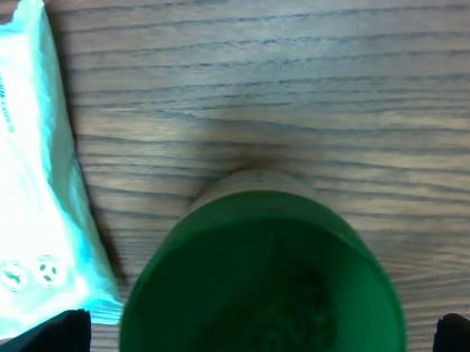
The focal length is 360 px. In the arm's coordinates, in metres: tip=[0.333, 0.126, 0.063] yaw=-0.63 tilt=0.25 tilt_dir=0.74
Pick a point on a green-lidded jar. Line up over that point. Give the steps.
Green-lidded jar: at (251, 273)
Where the gripper would land: (263, 330)
Offset right in the image ≈ -0.004 m
Offset up in the image ≈ 0.022 m
Image right, in the arm's axes = (cos(yaw), sin(yaw)) = (cos(-0.63), sin(-0.63)) = (0.808, -0.589)
Image up, in the arm's axes = (-sin(yaw), cos(yaw)) = (0.589, 0.808)
Move = offset right · image right + offset up · image up = -0.004 · (0.808, -0.589) + 0.022 · (0.589, 0.808) = (0.010, 0.020) m
New position = tip + move = (0.333, 0.126) + (0.010, 0.020) = (0.343, 0.146) m
Distance to move = √(0.010² + 0.020²) = 0.022 m
Lined up before the move (within 0.02 m)? 0.022 ≥ 0.02, so no
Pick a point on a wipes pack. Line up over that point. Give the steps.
Wipes pack: at (12, 265)
Where the gripper would land: (263, 330)
Offset right in the image ≈ -0.098 m
Offset up in the image ≈ -0.001 m
Image right, in the arm's axes = (cos(yaw), sin(yaw)) = (cos(-0.63), sin(-0.63)) = (0.808, -0.589)
Image up, in the arm's axes = (-sin(yaw), cos(yaw)) = (0.589, 0.808)
Move = offset right · image right + offset up · image up = -0.098 · (0.808, -0.589) + (-0.001) · (0.589, 0.808) = (-0.080, 0.057) m
New position = tip + move = (0.333, 0.126) + (-0.080, 0.057) = (0.253, 0.183) m
Distance to move = √((-0.080)² + 0.057²) = 0.098 m
Lined up before the move (within 0.02 m)? 0.098 ≥ 0.02, so no
